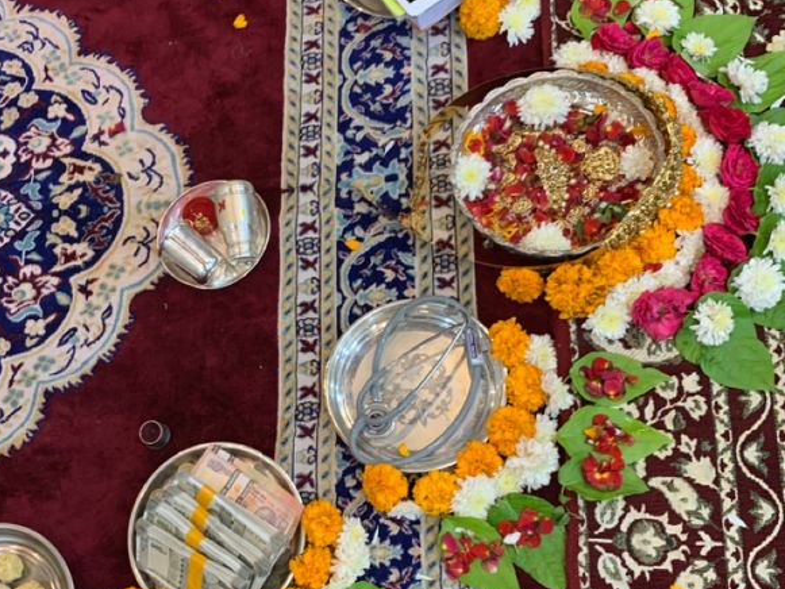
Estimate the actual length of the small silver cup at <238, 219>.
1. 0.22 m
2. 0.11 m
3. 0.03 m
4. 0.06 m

2. 0.11 m

